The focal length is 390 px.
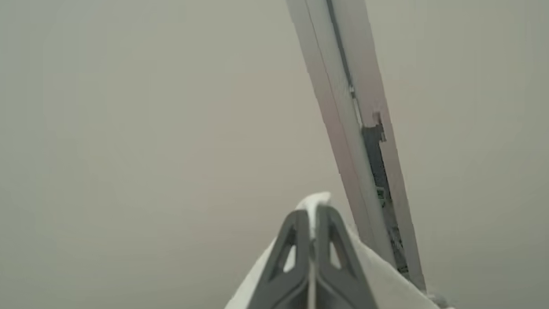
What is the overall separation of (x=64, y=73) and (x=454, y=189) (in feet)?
1.420

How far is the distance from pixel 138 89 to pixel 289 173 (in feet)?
0.598

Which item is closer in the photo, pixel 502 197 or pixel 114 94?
pixel 502 197

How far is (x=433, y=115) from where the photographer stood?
351mm

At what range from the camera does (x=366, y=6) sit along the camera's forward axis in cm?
32.5

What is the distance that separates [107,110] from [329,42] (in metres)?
0.262

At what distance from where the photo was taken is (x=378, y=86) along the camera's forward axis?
35.3cm

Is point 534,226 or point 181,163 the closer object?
point 534,226

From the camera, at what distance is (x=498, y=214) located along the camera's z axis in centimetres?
37.4

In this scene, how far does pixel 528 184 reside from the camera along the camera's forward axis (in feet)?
1.150

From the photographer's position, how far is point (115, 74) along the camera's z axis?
427mm

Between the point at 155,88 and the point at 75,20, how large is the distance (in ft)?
0.325

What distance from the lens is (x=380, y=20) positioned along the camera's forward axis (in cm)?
32.7

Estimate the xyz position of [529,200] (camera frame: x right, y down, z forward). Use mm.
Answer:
(250, 44, 356)

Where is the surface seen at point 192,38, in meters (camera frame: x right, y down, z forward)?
(-0.077, -0.108, 0.381)

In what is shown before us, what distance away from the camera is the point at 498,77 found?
0.319 meters

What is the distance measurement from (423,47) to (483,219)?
7.54 inches

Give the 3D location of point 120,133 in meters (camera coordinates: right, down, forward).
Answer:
(-0.176, -0.023, 0.460)

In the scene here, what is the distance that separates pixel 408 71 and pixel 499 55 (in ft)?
0.242

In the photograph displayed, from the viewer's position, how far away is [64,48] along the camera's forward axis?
0.430 m
